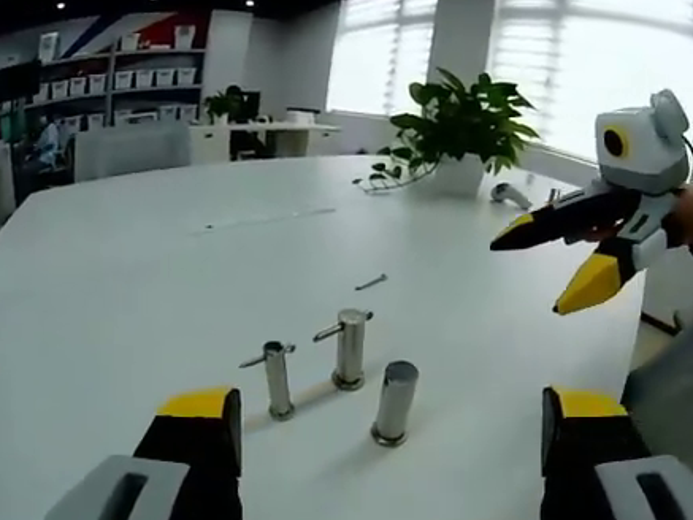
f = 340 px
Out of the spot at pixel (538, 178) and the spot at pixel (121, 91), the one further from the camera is the spot at pixel (121, 91).
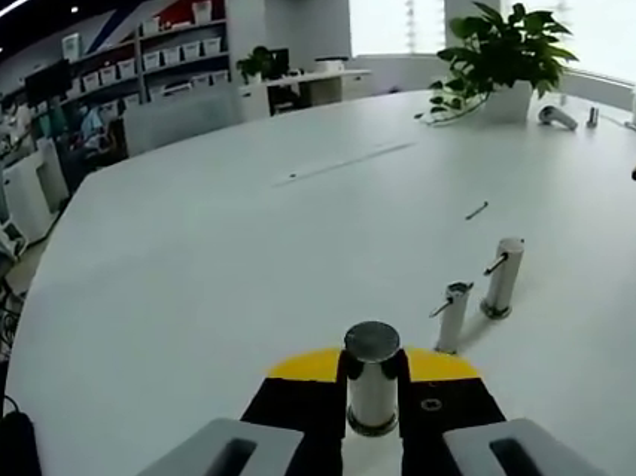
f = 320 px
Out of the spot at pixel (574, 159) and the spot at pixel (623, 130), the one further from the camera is the spot at pixel (623, 130).
